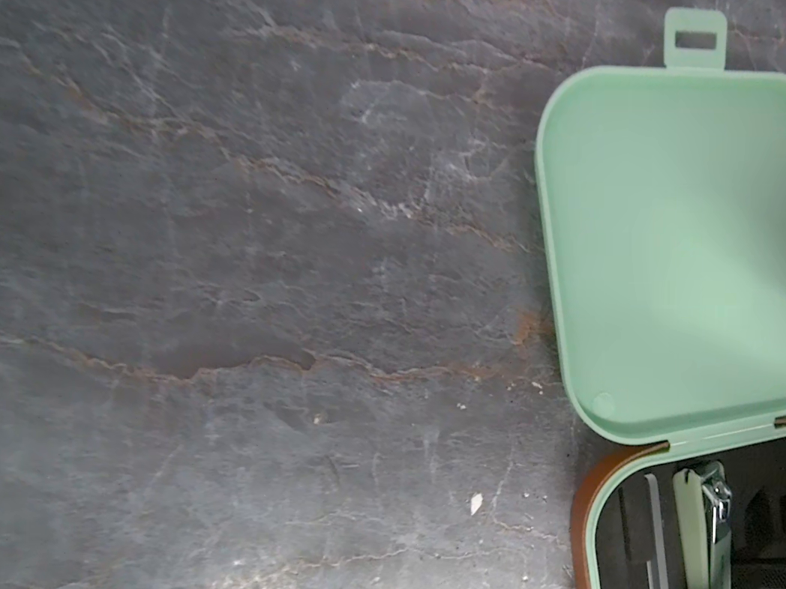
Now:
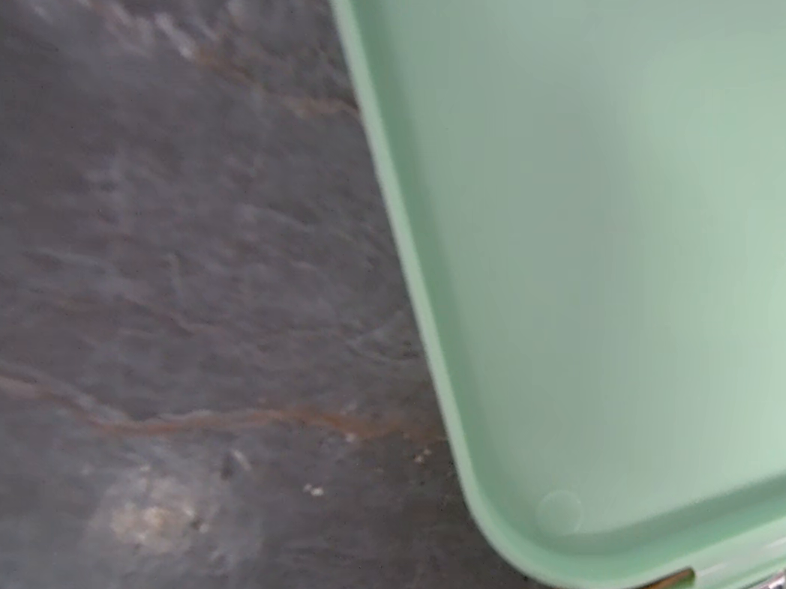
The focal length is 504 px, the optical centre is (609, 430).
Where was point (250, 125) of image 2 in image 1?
[432, 241]
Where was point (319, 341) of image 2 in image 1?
[462, 332]
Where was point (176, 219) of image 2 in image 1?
[404, 283]
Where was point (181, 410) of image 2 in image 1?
[405, 368]
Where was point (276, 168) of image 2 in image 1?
[443, 257]
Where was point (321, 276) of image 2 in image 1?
[462, 302]
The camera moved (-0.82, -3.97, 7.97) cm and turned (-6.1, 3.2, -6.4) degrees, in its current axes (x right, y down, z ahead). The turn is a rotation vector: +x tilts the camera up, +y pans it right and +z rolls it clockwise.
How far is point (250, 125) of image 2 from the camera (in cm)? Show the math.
Match in image 1: (432, 241)
Lens distortion: small, but non-square pixels can throw off triangulation
Estimated depth ≈ 6.7 cm
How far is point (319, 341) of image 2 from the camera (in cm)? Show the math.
Match in image 1: (462, 332)
Lens distortion: small
With the camera's turn undone = (462, 332) rotated by (6.1, -3.2, 6.4) degrees = (442, 254)
Shift in x = 442 - 319 = 123 px
Pixels from centre = 442 - 609 = -167 px
Depth = (focal length · move right - pixels from centre · move ahead) / shift = (504 · (-0.82) - (-167) · 7.97) / 123 = (-413.28 - (-1330.99)) / 123 = 917.71 / 123 = 7.5 cm
